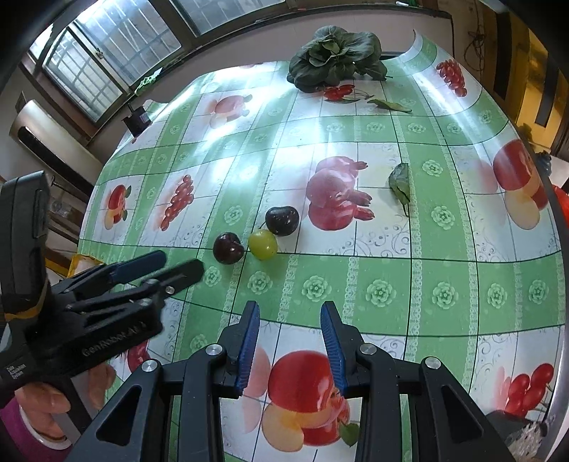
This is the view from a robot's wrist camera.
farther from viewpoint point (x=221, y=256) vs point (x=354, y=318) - point (x=221, y=256)
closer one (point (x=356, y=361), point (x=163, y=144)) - point (x=356, y=361)
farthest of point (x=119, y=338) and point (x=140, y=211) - point (x=140, y=211)
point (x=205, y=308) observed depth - 0.192 meters
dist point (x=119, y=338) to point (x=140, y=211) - 0.308 meters
